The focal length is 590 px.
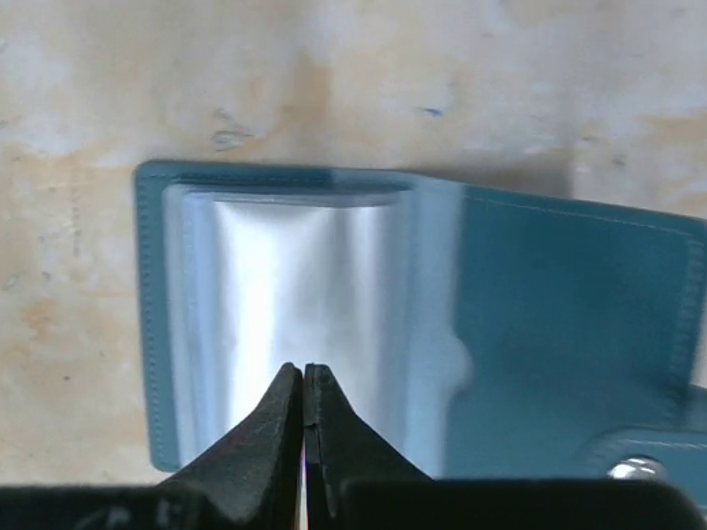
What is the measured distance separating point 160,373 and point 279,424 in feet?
0.344

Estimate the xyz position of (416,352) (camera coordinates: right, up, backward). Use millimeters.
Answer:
(19, -27, -180)

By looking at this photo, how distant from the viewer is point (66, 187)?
6.88 inches

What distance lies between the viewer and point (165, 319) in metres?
0.184

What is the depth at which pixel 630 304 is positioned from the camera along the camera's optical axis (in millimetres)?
132

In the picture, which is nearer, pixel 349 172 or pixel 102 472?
pixel 349 172

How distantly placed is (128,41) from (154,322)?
0.083 meters

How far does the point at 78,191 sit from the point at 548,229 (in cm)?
13.4

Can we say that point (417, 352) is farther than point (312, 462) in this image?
Yes

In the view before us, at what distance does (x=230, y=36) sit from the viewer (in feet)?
0.531

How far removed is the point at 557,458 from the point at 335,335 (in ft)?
0.224

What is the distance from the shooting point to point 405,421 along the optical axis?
0.186 meters

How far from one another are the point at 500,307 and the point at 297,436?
7.7 centimetres

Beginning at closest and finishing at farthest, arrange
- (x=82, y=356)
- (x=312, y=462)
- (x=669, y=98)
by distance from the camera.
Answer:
(x=312, y=462), (x=669, y=98), (x=82, y=356)

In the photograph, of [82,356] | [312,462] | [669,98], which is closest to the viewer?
[312,462]

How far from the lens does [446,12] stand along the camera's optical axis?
15.9 centimetres

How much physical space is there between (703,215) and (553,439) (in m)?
0.077

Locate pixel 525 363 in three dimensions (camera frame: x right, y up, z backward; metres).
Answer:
(0.044, -0.025, -0.152)

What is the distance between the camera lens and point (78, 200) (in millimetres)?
176

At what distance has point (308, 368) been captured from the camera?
13.8cm

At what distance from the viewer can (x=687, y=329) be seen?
12.8 cm

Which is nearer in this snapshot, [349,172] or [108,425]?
[349,172]

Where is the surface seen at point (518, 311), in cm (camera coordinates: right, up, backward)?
(4.1, -1.2, -15.1)
